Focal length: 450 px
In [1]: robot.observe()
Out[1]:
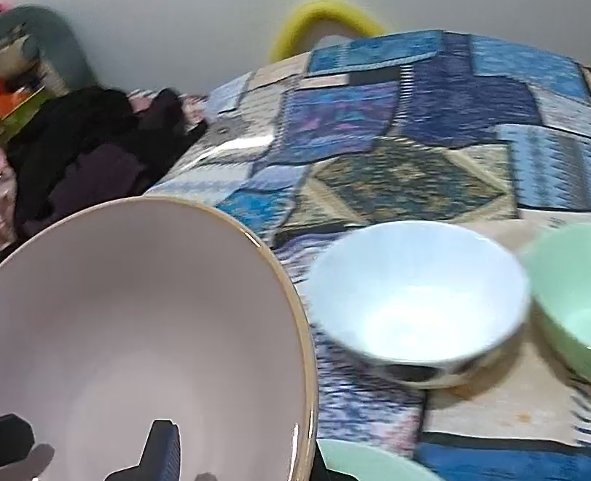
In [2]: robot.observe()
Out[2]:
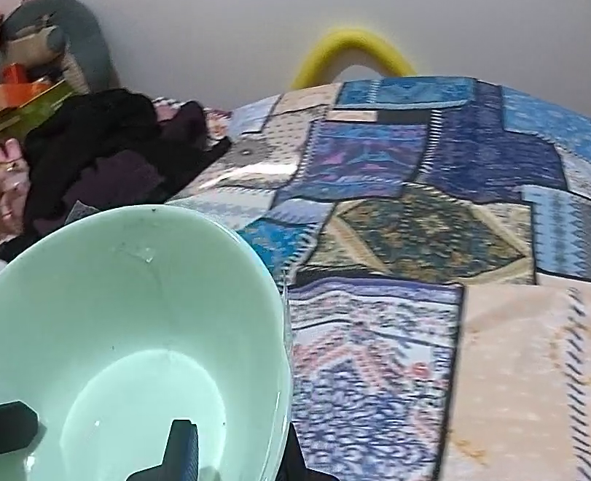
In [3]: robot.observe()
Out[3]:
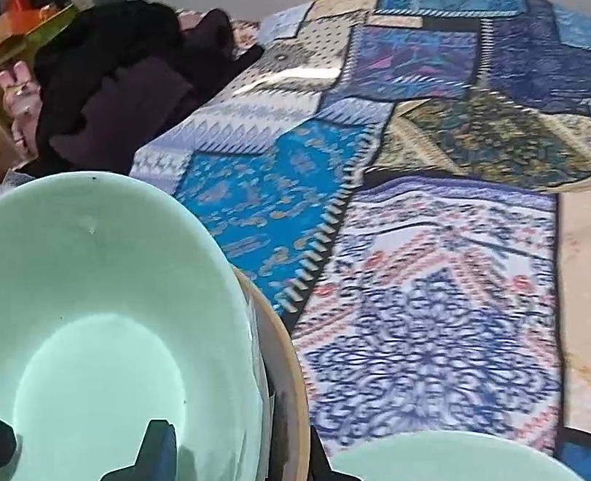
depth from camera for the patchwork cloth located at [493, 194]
31.1 centimeters
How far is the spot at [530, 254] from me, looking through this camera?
28.3 centimeters
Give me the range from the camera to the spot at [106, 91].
62.1 centimeters
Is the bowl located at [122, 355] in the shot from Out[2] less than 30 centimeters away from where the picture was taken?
yes
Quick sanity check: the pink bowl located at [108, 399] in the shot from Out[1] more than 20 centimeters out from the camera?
no
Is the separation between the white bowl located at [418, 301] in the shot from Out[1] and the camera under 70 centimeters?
yes
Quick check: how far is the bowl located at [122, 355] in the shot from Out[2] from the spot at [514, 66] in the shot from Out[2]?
155.1 centimeters
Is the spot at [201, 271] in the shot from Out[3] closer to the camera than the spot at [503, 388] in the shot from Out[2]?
yes
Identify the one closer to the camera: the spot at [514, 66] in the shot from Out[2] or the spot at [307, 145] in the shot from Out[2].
the spot at [307, 145] in the shot from Out[2]
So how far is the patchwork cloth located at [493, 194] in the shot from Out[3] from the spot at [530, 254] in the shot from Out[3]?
5.2 centimeters
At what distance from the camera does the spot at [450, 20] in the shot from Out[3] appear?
63.5 centimeters
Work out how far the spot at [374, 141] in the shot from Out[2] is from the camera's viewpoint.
71.9 centimeters
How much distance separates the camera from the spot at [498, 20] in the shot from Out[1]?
126.9 centimeters
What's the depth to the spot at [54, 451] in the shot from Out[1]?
14.2 centimeters
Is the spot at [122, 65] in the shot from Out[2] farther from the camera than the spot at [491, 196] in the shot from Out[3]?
yes
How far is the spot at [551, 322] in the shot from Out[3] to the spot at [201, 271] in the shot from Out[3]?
22.7 centimeters
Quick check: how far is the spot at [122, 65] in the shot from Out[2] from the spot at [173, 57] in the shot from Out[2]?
22.8 centimeters
